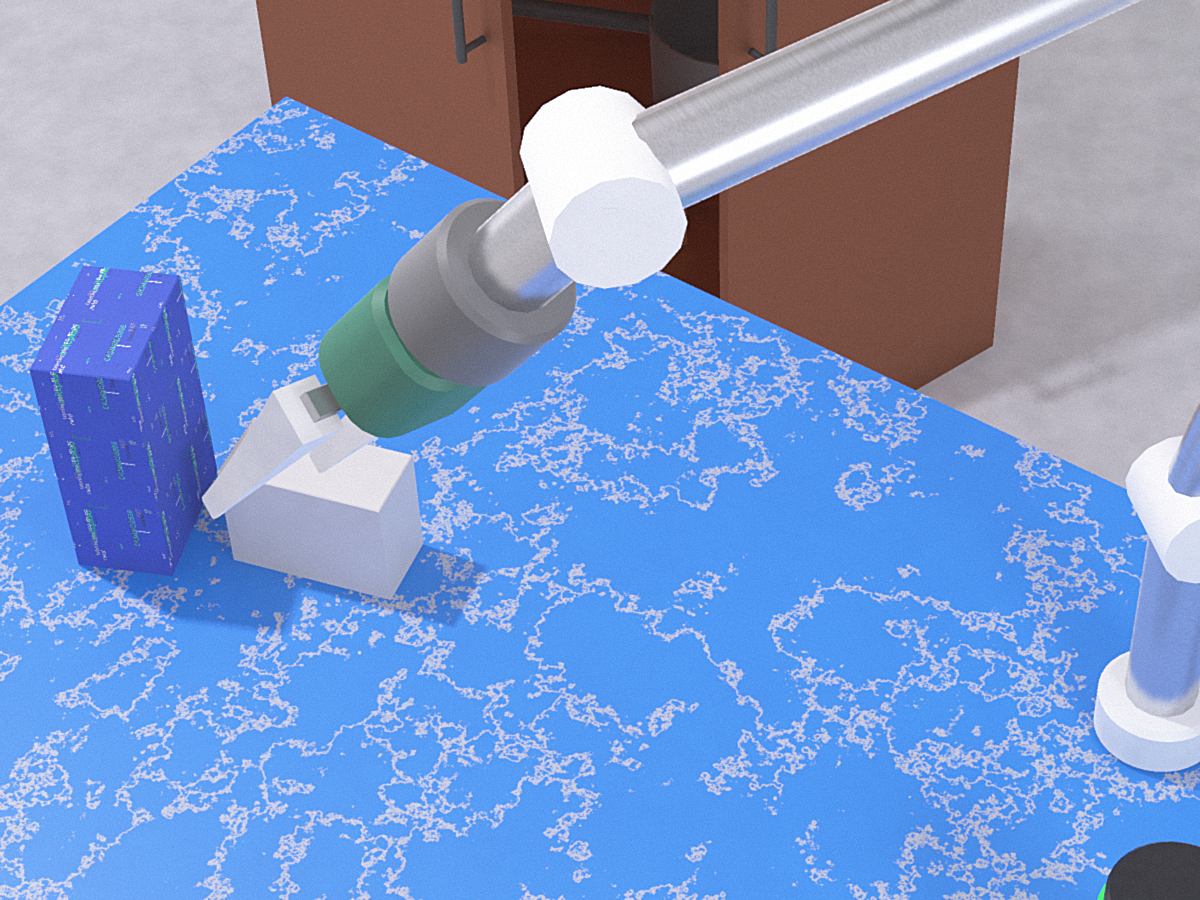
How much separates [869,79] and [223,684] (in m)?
0.711

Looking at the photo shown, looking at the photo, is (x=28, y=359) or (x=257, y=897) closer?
(x=257, y=897)

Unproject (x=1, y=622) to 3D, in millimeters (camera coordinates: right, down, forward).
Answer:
(-373, 107, 1639)

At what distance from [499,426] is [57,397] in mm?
315

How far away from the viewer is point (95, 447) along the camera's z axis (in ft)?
5.217

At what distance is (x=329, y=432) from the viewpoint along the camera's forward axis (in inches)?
44.95

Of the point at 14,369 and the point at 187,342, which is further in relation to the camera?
the point at 14,369

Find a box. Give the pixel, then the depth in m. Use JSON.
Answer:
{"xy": [333, 521], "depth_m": 1.607}

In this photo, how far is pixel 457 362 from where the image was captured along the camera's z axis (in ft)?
3.580

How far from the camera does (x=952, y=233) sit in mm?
2938

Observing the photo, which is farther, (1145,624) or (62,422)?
(62,422)

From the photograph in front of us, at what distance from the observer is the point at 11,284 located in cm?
327.1

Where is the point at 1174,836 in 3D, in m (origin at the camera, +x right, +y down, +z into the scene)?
(0.325, 0.219, 1.489)

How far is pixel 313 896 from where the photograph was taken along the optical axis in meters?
1.481

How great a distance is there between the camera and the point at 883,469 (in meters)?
1.708

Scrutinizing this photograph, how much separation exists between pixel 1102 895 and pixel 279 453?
1.559 feet

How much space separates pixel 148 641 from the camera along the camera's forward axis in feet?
5.325

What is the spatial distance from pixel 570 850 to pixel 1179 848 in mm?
360
